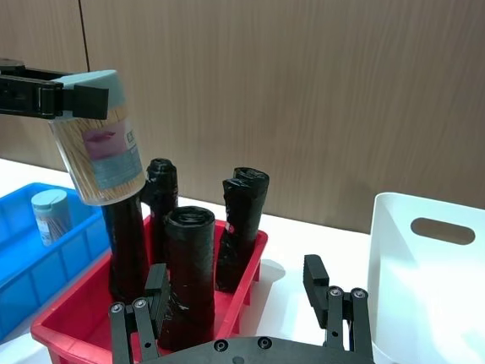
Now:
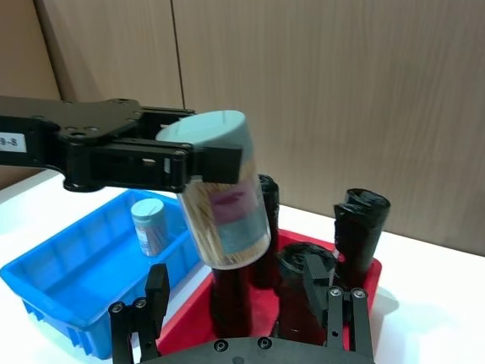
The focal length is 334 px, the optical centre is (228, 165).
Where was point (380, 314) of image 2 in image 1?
[269, 282]
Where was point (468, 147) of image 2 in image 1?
[338, 138]
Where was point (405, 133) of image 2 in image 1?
[290, 127]
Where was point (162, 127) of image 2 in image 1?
hidden
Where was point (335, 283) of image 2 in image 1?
[227, 250]
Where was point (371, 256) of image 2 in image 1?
[256, 226]
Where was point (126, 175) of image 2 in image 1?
[1, 104]
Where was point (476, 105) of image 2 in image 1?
[341, 103]
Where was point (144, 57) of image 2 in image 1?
[52, 54]
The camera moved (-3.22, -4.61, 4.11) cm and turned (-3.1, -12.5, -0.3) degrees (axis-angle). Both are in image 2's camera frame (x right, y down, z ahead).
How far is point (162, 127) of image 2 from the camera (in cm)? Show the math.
In image 1: hidden, so can't triangulate
Depth by eye ≈ 20.8 cm
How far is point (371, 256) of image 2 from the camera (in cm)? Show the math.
In image 1: (256, 226)
Lens distortion: small
With the camera's turn undone = (256, 226) rotated by (3.1, 12.5, 0.3) degrees = (331, 210)
Parallax in y = 210 − 256 = -46 px
Pixels from centre = 210 − 165 = 45 px
Depth = (focal length × move down − pixels from centre × move ahead) ÷ parallax = (334 × (-4.61) − 45 × 4.11) ÷ (-46) = (-1539.74 − 184.95) ÷ (-46) = -1724.69 ÷ (-46) = 37.5 cm
